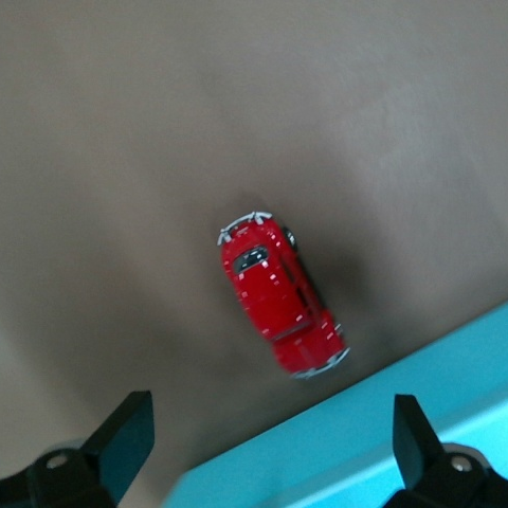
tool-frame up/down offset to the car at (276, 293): up 1in
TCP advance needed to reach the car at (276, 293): 3in
